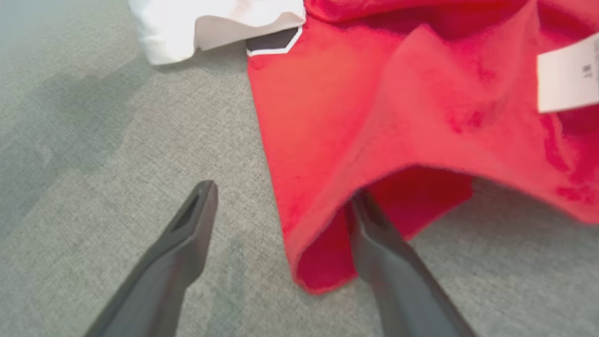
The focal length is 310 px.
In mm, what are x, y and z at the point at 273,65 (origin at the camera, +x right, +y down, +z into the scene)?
(-14, -56, 172)

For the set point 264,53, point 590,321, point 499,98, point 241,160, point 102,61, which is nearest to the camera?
point 590,321

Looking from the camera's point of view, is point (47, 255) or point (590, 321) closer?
point (590, 321)

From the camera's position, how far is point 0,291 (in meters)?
0.13

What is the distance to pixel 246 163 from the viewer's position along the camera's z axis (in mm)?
139

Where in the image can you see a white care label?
(592, 66)

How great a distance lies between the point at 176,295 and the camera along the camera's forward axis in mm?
70

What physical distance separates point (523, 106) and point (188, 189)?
0.13 m

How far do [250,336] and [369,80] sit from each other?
118 mm

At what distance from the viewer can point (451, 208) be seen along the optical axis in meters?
0.11

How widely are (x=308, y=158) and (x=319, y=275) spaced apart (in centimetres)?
4.7

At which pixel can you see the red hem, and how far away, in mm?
(318,254), 108 mm

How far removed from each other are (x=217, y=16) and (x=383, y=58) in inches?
3.53

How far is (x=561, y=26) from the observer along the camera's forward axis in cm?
13.8

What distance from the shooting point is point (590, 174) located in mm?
108

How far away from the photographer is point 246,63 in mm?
189

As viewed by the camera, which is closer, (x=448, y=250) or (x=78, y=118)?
(x=448, y=250)

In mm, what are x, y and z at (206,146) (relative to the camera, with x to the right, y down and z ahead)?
(-45, -11, 149)

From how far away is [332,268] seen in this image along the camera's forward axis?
0.11m
